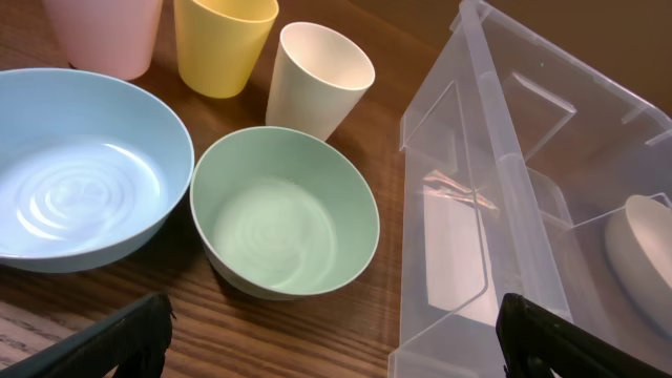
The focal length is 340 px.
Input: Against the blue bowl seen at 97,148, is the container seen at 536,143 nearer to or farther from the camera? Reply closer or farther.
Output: Farther
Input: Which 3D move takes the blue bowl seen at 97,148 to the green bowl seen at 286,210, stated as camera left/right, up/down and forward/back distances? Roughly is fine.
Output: 12 cm right; 4 cm down; 3 cm forward
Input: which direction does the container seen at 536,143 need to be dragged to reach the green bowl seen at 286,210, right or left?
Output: Left
